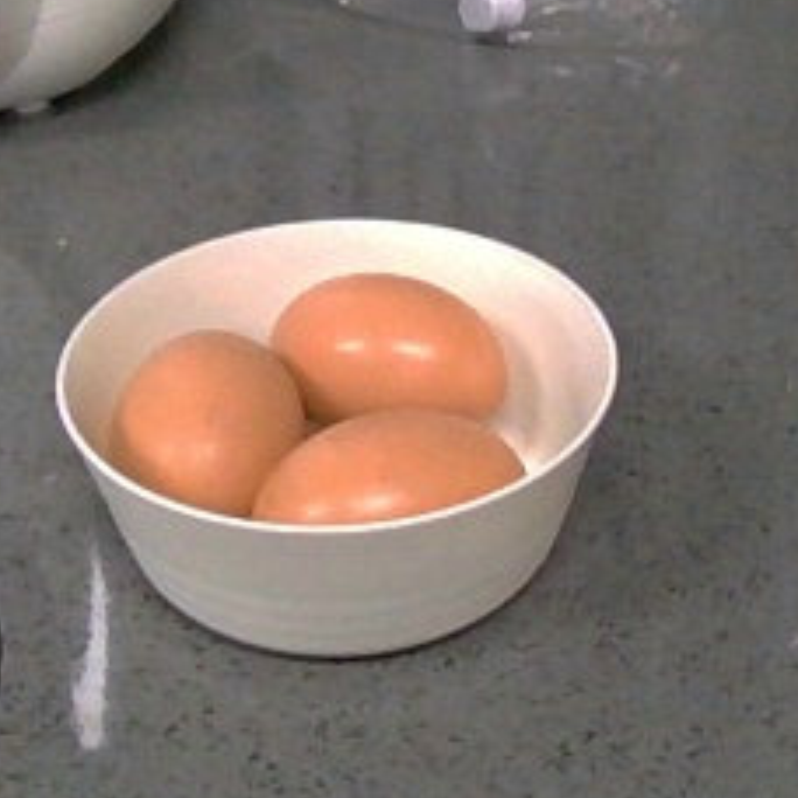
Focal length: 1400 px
Question: Would a 4.9 cm slot accommodate the white bowl widthwise? Answer yes or no.
Answer: No

